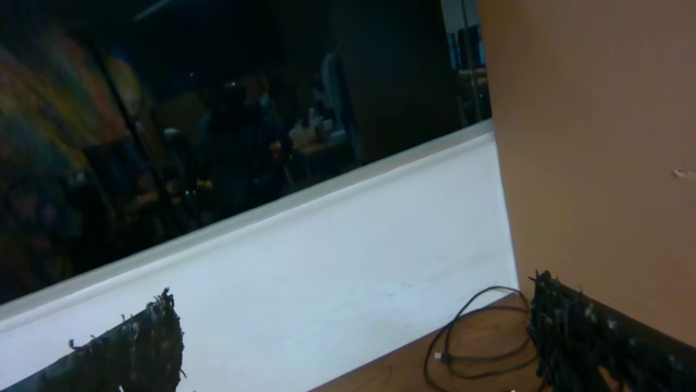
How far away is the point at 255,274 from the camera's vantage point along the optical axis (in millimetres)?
610

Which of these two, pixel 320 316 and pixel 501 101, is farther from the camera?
pixel 320 316

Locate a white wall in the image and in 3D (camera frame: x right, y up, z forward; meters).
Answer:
(327, 273), at (-0.030, -0.145, 0.649)

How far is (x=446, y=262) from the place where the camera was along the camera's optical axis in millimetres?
722

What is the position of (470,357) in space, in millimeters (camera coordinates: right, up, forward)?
(241, -312, 671)

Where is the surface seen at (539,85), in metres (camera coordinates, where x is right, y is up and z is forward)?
(0.289, 0.161, 0.518)

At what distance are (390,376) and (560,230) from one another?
1.350 feet

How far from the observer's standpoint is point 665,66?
36.0cm

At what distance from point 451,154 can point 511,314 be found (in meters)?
0.37

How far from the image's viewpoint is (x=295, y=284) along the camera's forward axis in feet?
2.09

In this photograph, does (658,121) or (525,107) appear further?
(525,107)

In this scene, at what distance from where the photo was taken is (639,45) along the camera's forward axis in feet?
1.23

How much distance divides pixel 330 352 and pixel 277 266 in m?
0.22

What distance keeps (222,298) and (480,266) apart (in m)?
0.52

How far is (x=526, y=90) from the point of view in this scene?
0.55 metres

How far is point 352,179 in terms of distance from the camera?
63.3 centimetres

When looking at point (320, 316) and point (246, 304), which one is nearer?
point (246, 304)

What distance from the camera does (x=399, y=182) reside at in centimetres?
64.1
